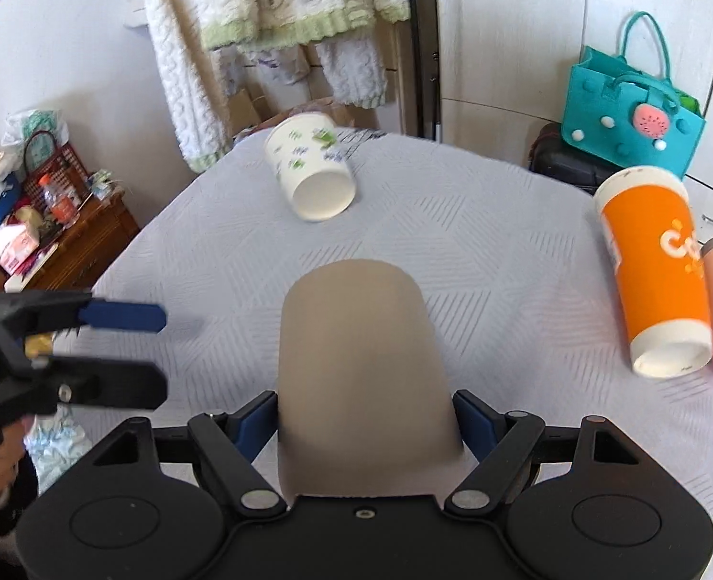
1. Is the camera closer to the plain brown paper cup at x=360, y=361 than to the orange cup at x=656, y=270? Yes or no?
Yes.
